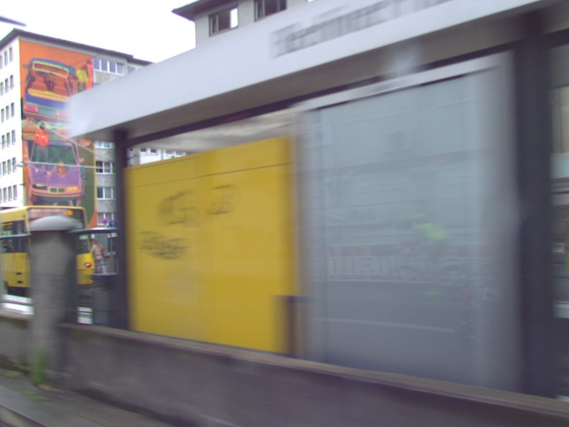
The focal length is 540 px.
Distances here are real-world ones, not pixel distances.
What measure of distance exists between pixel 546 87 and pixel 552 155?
33 centimetres

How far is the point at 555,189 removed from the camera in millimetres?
2703

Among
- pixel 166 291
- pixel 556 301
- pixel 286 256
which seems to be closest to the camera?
pixel 556 301

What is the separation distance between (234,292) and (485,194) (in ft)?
6.90

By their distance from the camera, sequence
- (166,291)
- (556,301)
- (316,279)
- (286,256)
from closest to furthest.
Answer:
(556,301), (316,279), (286,256), (166,291)

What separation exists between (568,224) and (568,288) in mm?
310

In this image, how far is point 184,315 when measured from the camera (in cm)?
1630

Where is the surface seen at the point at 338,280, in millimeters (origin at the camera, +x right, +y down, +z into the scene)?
(349, 424, 3478)

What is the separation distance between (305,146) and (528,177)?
1.40m

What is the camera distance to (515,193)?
279cm

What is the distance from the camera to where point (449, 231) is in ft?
9.99

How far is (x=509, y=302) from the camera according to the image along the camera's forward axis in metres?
2.76

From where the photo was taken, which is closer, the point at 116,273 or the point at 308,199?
the point at 308,199

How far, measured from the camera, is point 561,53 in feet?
8.60

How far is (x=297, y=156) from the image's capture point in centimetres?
392

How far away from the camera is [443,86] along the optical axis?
3.05m

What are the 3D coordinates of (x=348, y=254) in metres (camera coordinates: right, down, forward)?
(0.40, 0.26, 3.43)

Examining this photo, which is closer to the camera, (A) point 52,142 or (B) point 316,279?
(B) point 316,279

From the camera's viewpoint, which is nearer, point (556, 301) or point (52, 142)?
point (556, 301)

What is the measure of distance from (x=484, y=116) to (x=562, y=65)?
1.35ft

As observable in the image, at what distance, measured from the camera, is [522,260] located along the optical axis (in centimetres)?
274

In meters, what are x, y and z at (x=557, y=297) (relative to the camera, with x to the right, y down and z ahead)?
(1.35, 0.41, 2.68)

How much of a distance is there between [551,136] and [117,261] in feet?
12.6
